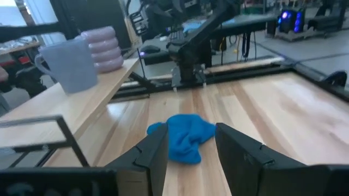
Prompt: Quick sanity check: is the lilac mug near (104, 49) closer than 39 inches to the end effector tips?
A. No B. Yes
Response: B

